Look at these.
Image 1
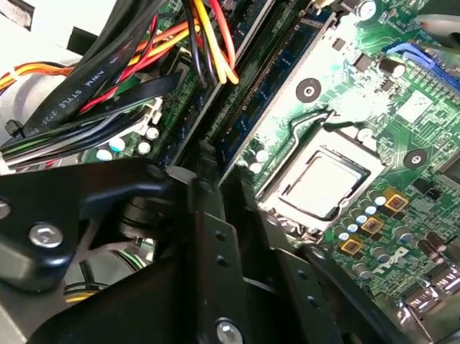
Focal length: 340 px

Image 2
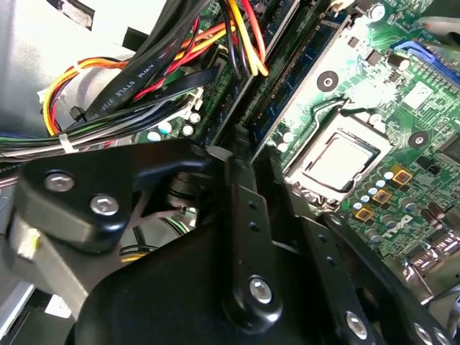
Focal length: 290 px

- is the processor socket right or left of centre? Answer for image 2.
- right
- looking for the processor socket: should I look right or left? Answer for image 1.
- right
